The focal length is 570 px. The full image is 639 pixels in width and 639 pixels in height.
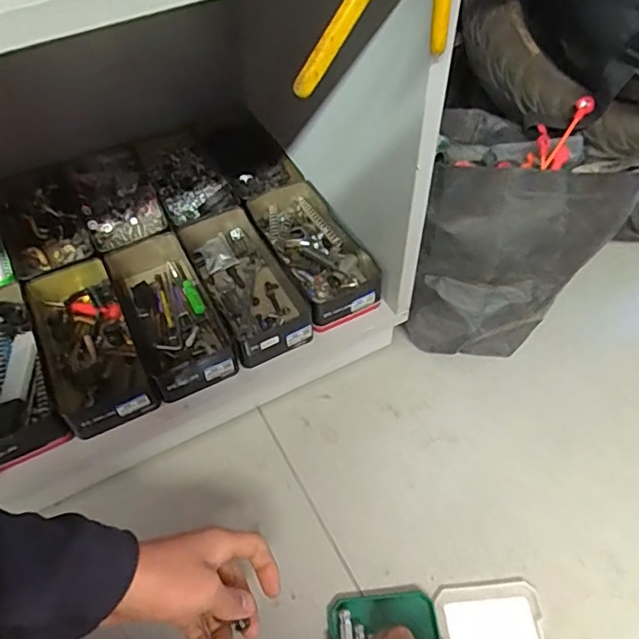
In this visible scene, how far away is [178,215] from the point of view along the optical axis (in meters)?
0.744

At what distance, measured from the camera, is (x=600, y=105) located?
66.3 cm

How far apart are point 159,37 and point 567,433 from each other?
60.0 cm

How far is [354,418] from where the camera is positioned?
65.6 centimetres

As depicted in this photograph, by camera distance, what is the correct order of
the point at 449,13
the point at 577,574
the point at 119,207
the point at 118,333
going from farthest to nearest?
the point at 119,207 → the point at 118,333 → the point at 577,574 → the point at 449,13

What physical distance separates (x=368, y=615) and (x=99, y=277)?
45.8 cm

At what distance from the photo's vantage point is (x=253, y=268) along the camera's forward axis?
69.0 cm

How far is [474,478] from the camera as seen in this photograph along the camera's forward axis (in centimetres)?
61.1

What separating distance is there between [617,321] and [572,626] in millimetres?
393

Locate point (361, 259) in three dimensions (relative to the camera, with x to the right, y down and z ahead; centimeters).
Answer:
(4.9, -7.1, 67.5)

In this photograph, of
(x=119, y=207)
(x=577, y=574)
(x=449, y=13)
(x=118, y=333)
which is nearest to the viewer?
(x=449, y=13)

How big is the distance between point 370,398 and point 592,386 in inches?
10.62

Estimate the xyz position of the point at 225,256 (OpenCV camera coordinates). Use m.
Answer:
(-0.112, -0.075, 0.681)

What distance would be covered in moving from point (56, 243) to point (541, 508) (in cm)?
64.2

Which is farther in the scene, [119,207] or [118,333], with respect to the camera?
[119,207]

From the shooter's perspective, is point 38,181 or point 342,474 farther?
point 38,181

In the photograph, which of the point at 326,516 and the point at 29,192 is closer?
the point at 326,516

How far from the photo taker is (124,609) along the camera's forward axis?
0.346 metres

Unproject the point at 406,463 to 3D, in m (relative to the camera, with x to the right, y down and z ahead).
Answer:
(0.094, 0.157, 0.620)

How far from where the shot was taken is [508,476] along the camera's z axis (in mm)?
613

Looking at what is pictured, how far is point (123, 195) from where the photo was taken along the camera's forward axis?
72.8 centimetres

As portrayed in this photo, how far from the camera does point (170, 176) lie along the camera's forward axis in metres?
0.796

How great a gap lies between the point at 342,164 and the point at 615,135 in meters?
0.360
